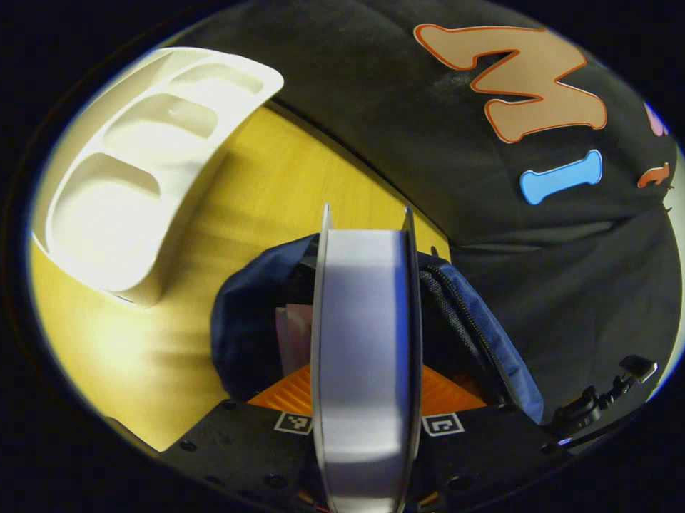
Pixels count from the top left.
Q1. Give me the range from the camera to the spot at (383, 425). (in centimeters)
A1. 6.4cm

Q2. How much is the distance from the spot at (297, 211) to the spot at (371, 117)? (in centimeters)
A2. 24.1cm

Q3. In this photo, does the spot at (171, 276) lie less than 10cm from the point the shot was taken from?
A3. nope

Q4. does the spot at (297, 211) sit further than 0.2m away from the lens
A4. yep

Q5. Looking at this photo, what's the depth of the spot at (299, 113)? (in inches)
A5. 15.0in

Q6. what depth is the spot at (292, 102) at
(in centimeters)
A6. 33.8cm

